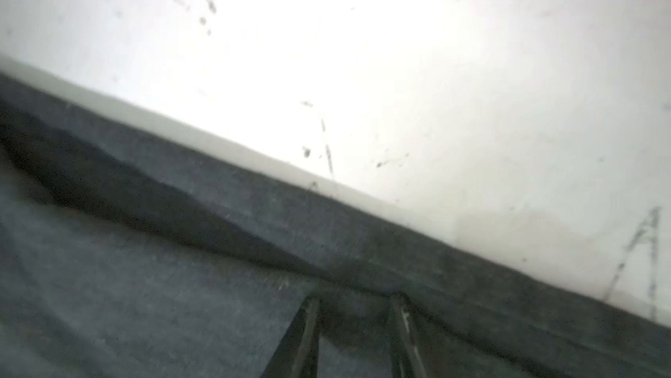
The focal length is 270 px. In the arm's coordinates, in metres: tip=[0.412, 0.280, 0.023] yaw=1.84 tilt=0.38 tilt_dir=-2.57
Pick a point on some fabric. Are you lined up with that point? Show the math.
Fabric: at (154, 258)
Going straight down, the gripper lands at: (353, 314)
Error right in the picture ≈ -0.074 m
Error up in the picture ≈ 0.016 m
Picture right, in the arm's axes = (cos(yaw), sin(yaw)) = (cos(1.84), sin(1.84)) = (-0.266, 0.964)
Picture up, in the arm's axes = (-sin(yaw), cos(yaw)) = (-0.964, -0.266)
Move = error right × picture right + error up × picture up = -0.074 × (-0.266, 0.964) + 0.016 × (-0.964, -0.266) = (0.004, -0.076) m
Target = tip + move = (0.412, 0.280) + (0.004, -0.076) = (0.416, 0.204) m
Length of the move = √(0.004² + (-0.076)²) = 0.076 m
Lined up (within 0.02 m)? 0.076 ≥ 0.02, so no
